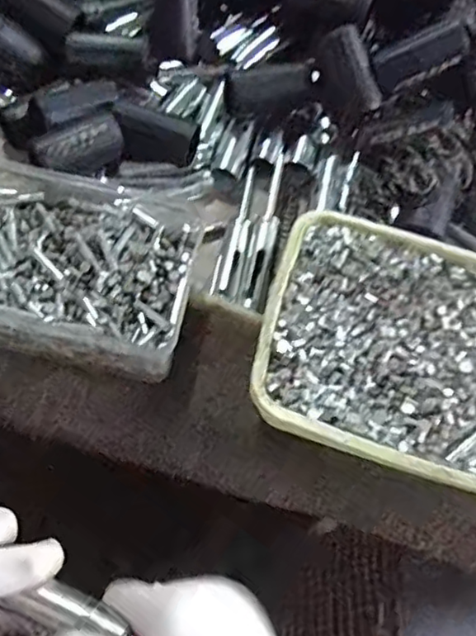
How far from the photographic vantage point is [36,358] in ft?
1.216

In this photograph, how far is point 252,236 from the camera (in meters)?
0.434

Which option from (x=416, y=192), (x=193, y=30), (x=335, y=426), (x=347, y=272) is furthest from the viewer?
(x=193, y=30)

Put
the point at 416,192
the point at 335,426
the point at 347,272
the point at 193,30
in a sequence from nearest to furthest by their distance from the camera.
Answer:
the point at 335,426
the point at 347,272
the point at 416,192
the point at 193,30

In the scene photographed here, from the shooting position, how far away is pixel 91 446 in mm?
384

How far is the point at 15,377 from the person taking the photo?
1.231ft

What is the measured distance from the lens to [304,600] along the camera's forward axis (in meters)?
0.527

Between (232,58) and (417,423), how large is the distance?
306 millimetres

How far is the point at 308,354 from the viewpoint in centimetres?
35.4

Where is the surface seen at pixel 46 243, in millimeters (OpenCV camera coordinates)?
(-118, -45, 369)

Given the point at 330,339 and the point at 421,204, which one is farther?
the point at 421,204

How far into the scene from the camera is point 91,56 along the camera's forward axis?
0.454 metres

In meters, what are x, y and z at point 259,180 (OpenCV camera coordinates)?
(0.013, -0.100, 0.465)

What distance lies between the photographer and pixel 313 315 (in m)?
0.366

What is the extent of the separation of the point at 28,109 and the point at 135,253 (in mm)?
158

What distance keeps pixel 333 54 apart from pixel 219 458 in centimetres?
29.5

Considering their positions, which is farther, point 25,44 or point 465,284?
point 25,44

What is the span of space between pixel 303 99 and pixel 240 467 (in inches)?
10.95

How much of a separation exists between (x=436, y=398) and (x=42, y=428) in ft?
0.768

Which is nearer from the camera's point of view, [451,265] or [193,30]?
[451,265]

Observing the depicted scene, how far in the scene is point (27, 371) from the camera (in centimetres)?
37.4

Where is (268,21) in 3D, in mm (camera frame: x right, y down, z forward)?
(20, -227, 490)

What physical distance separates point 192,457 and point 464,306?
18.2 centimetres
